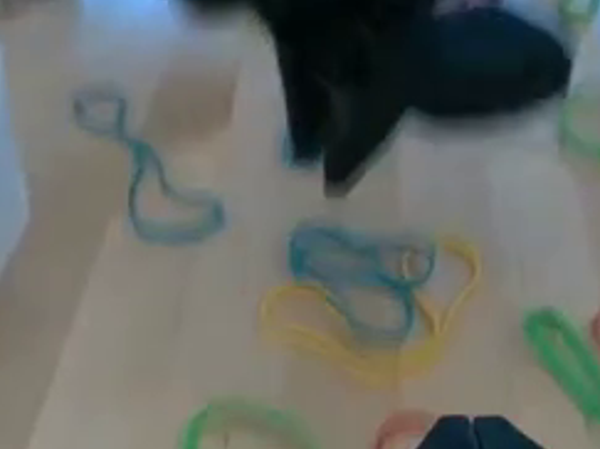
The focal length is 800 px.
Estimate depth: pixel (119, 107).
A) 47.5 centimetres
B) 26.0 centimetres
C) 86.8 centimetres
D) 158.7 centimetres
A
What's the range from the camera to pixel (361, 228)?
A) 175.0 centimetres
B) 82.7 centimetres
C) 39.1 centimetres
C
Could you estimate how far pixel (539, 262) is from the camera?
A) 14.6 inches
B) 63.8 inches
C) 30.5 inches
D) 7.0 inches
A
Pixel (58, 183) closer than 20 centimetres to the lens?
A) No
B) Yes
A
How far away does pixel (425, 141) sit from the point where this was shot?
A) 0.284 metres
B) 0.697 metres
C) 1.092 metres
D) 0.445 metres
D
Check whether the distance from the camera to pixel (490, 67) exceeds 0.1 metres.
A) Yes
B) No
A
